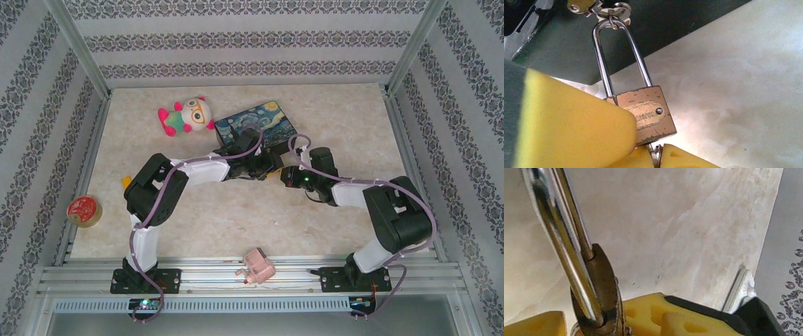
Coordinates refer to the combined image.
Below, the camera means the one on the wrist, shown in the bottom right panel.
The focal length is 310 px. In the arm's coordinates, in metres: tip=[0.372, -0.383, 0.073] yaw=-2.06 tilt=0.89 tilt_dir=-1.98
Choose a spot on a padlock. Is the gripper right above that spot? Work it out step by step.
Padlock: at (603, 289)
Going straight down, the gripper lands at: (510, 265)
Gap right in the picture: about -0.005 m (as if seen from straight overhead; perspective puts the point's pixel right of the landing spot)
Gap up in the picture: about 0.016 m (as if seen from straight overhead; perspective puts the point's pixel below the landing spot)
Picture right, in the arm's axes = (cos(yaw), sin(yaw)) = (cos(-2.06), sin(-2.06)) = (-0.470, -0.883)
Picture up, in the arm's axes = (-sin(yaw), cos(yaw)) = (0.883, -0.470)
Move = gap right * picture right + gap up * picture up = -0.005 * (-0.470, -0.883) + 0.016 * (0.883, -0.470) = (0.016, -0.003) m
Target = tip + move = (0.372, -0.383) + (0.016, -0.003) = (0.388, -0.386) m
Distance to move = sqrt(0.016^2 + (-0.003)^2) = 0.016 m
Lined up (within 0.02 m)? 0.016 < 0.02, so yes
